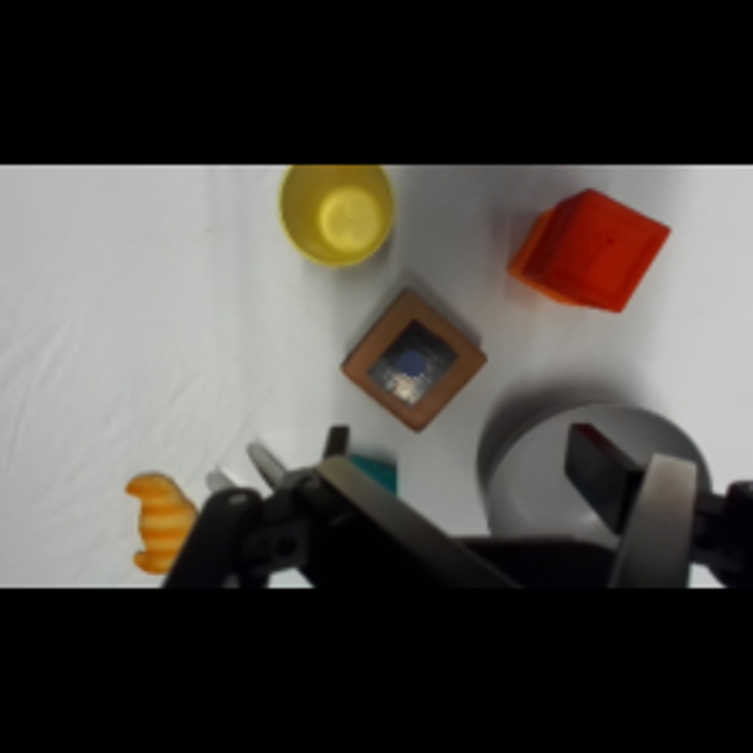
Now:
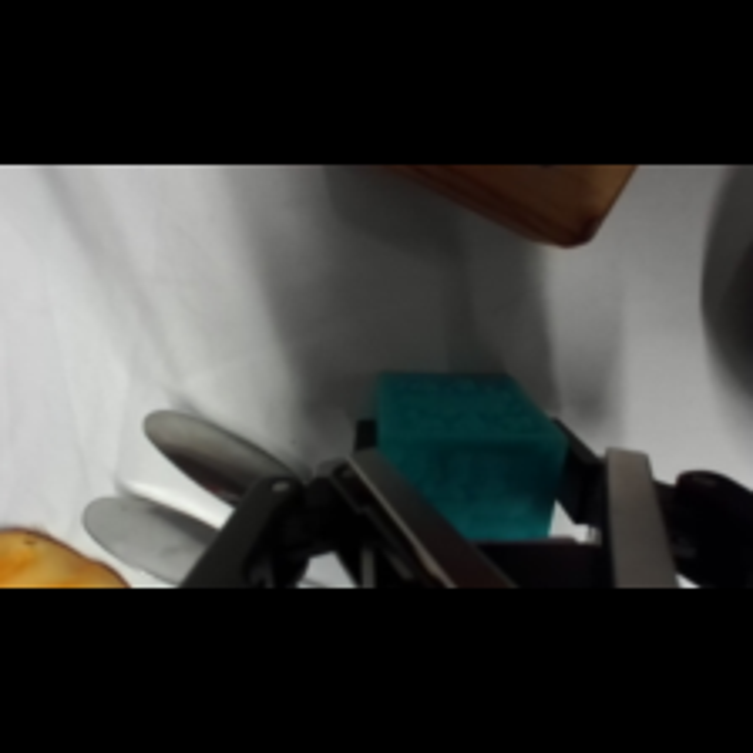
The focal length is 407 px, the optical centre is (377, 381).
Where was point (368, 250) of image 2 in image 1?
[351, 405]
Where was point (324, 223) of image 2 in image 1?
[337, 391]
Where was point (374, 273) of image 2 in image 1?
[351, 414]
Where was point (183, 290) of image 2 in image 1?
[277, 399]
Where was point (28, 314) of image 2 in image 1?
[213, 390]
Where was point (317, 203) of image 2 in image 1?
[337, 384]
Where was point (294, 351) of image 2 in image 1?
[311, 433]
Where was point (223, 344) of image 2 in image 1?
[284, 423]
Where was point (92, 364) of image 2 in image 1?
[229, 415]
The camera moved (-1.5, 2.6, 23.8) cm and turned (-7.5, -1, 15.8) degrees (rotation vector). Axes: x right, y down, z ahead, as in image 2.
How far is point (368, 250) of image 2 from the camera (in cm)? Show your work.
Match in image 1: (351, 405)
Lens distortion: small
With the camera's turn undone = (351, 405) rotated by (7.5, 1, -15.8) degrees = (358, 358)
Parallax in y = 358 − 250 = 108 px
Pixels from centre = 358 − 381 = -23 px
Depth = (focal length × move down − pixels from centre × move ahead) / parallax = (407 × 2.6 − (-23) × 23.8) / 108 = (1058.2 − (-547.4)) / 108 = 1605.6 / 108 = 14.9 cm
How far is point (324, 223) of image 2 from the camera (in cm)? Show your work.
Match in image 1: (337, 391)
Lens distortion: small
With the camera's turn undone = (337, 391) rotated by (7.5, 1, -15.8) degrees = (341, 348)
Parallax in y = 348 − 223 = 125 px
Pixels from centre = 348 − 381 = -33 px
Depth = (focal length × move down − pixels from centre × move ahead) / parallax = (407 × 2.6 − (-33) × 23.8) / 125 = (1058.2 − (-785.4)) / 125 = 1843.6 / 125 = 14.7 cm
